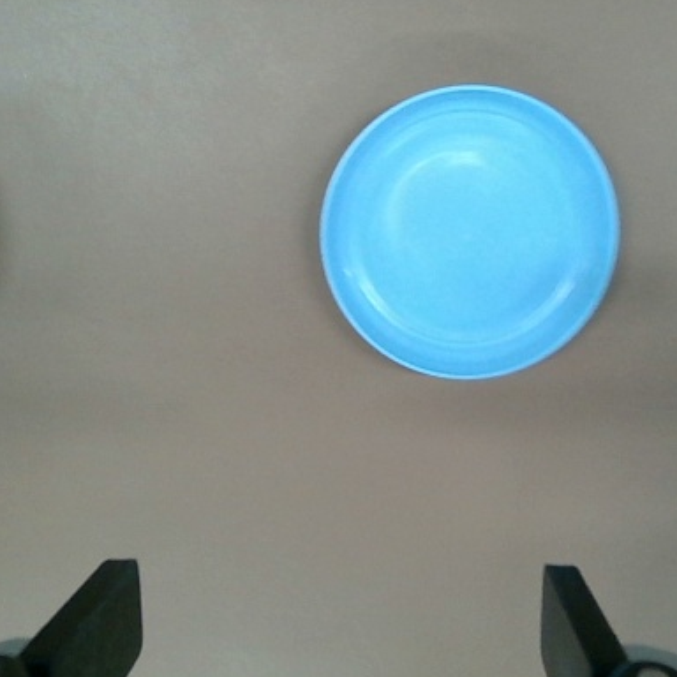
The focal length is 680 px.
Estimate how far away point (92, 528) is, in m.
0.562
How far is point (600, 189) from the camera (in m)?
0.456
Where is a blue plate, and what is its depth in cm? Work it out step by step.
Pixel: (471, 212)
Edges: (321, 232), (617, 232)
Size in pixels = 617 − 321 = 296 px
Real size ≈ 20.2 cm
Depth = focal length × real size / size in pixels = 680 × 20.2 / 296 = 46.4 cm
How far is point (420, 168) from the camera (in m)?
0.468
